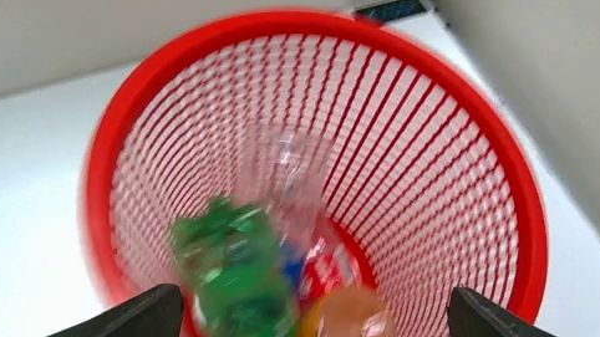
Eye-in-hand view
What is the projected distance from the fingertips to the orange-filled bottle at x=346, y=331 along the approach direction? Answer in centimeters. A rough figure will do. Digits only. 9
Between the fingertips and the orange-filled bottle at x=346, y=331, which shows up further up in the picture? the fingertips
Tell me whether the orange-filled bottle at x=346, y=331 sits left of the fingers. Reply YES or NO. NO
